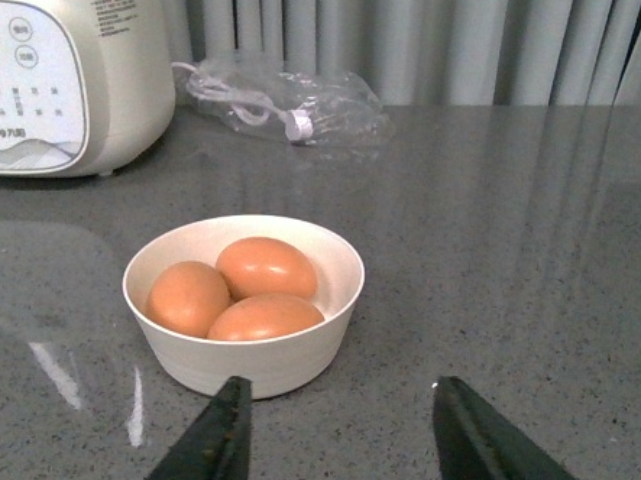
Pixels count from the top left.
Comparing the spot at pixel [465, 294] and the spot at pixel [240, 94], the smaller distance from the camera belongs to the spot at pixel [465, 294].
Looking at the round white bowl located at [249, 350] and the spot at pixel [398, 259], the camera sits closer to the round white bowl located at [249, 350].
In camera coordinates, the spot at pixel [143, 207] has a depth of 18.1 inches.
